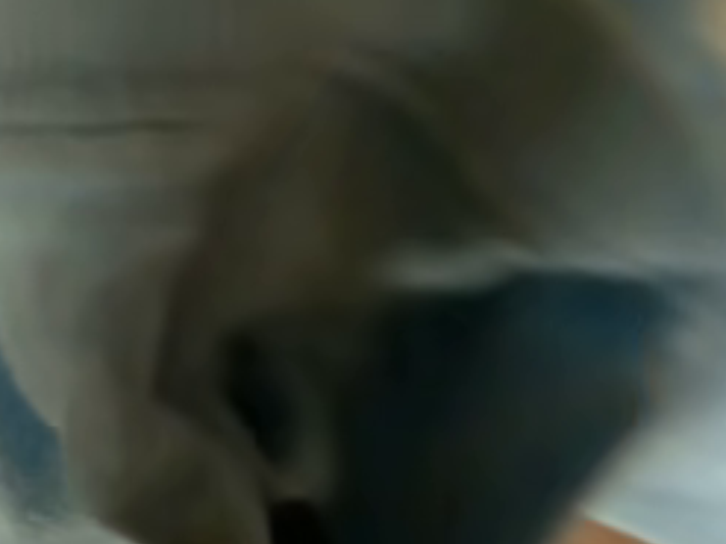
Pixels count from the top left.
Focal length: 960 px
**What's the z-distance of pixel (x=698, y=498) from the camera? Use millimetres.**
148 millimetres

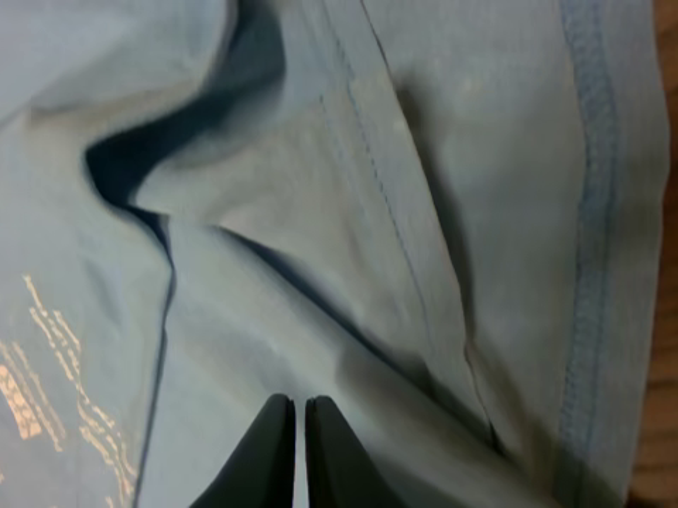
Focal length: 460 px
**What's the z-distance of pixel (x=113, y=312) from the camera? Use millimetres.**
176 millimetres

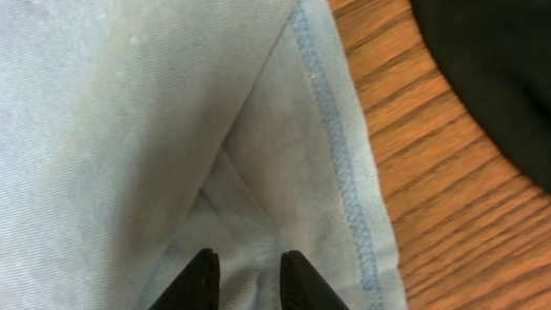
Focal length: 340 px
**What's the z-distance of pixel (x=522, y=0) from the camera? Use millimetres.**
115 millimetres

